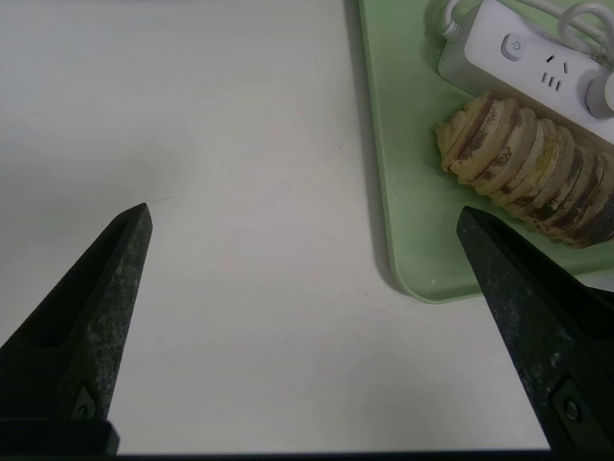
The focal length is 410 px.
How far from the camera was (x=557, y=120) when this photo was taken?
30.7 centimetres

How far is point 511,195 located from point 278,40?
0.621 ft

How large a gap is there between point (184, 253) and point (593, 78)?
1.013 ft

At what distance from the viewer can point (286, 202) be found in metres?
0.278

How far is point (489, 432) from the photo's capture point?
0.319 meters

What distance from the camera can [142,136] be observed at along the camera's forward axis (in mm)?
253

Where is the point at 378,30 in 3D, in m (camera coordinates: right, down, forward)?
(0.050, -0.142, 0.297)

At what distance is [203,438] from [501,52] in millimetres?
323

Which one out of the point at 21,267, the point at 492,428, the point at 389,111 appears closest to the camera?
the point at 21,267

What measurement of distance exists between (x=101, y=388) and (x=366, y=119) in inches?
10.07

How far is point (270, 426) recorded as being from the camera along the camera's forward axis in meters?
0.273

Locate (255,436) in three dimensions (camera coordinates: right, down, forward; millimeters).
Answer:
(-34, 137, 270)

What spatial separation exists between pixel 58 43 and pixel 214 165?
120 mm

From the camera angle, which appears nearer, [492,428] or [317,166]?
[317,166]

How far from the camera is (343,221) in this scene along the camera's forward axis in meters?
0.289

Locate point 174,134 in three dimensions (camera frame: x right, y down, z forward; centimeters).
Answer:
(-8.5, -6.2, 25.8)

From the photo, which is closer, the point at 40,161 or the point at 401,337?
the point at 40,161

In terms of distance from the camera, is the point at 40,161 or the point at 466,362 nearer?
the point at 40,161

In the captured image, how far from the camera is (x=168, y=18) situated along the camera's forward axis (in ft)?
0.847

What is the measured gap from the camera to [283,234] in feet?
0.910

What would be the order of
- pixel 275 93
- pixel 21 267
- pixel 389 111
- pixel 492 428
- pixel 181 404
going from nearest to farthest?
pixel 21 267
pixel 181 404
pixel 275 93
pixel 389 111
pixel 492 428

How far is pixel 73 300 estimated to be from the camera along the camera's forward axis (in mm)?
81

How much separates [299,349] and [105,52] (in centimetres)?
22.8
